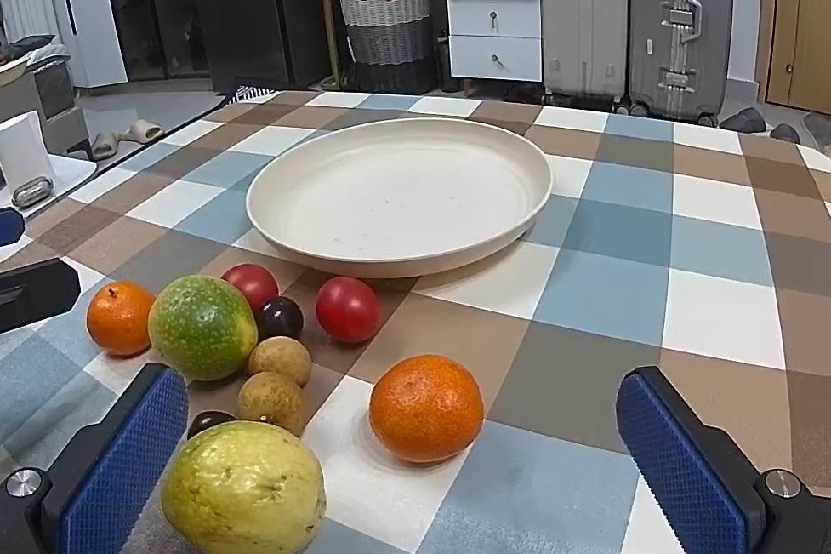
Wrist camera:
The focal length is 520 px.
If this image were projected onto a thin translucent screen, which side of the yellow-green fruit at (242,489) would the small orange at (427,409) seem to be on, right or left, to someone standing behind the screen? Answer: left
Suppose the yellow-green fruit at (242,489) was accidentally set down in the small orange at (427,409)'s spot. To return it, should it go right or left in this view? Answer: left
